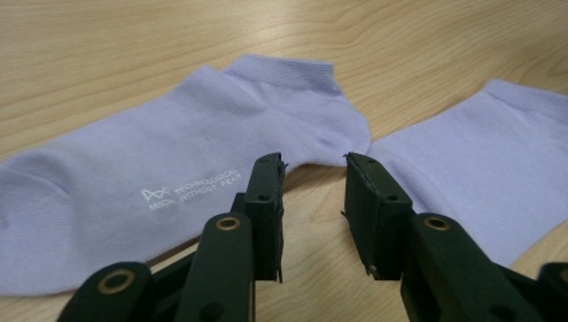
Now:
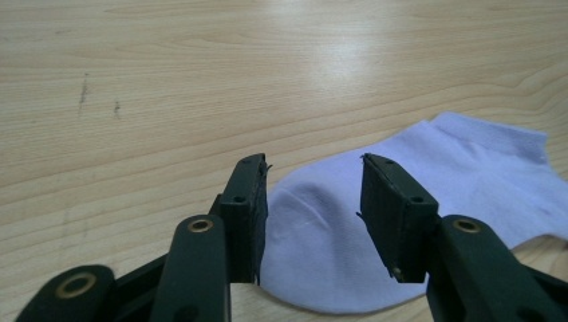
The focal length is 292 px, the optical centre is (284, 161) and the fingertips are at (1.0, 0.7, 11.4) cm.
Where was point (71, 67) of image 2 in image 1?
out of view
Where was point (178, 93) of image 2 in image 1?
out of view
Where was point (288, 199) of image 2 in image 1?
[10, 175]
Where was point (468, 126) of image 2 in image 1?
[259, 66]
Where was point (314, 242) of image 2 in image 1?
[53, 218]
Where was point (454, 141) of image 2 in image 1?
[244, 83]
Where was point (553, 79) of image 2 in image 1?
[374, 11]
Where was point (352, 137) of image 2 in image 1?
[135, 96]
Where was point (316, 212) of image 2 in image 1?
[53, 184]
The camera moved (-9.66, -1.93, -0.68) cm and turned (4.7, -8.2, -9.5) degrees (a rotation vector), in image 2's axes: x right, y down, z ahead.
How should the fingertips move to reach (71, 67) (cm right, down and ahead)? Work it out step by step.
Same point in image 1: out of view, so can't triangulate
Estimated depth: about 19.9 cm
Right of the camera: about -14.7 cm
Down from the camera: about -6.5 cm
Offset = (right, down, depth) - fingertips = (-14.7, -6.5, 19.9) - (1.0, 0.7, 11.4) = (-15.7, -7.2, 8.5) cm
Would the fingertips close on that exact spot? no
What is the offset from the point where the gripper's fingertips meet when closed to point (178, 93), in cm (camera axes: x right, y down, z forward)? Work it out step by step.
Same point in image 1: out of view, so can't triangulate
Estimated depth: about 19.2 cm
Right of the camera = (x - centre x) * depth / focal length = (178 - 284) * 19.2 / 292 = -7.0 cm
Down from the camera = (y - centre y) * depth / focal length = (93 - 161) * 19.2 / 292 = -4.5 cm
Offset = (right, down, depth) - fingertips = (-7.0, -4.5, 19.2) - (1.0, 0.7, 11.4) = (-8.0, -5.2, 7.8) cm
Would the fingertips close on that exact spot? no
